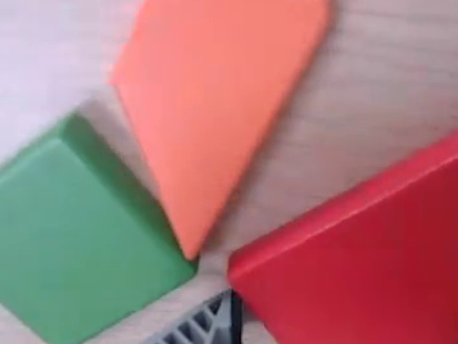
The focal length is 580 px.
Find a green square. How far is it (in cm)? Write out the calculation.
Position in the image: (55, 236)
Endpoints: (1, 167), (117, 321)
Size in the image = sqrt((117 - 1)**2 + (321 - 167)**2) = 193 px
Real size ~ 3.5 cm
Distance from the camera = focal length * real size / size in the image = 580 * 3.5 / 193 = 10.5 cm
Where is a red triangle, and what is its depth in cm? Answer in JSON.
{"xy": [400, 267], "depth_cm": 11.0}
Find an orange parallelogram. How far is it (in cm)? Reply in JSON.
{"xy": [220, 63], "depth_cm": 9.3}
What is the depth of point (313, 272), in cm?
11.1
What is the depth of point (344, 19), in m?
0.091
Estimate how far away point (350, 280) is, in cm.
11.2
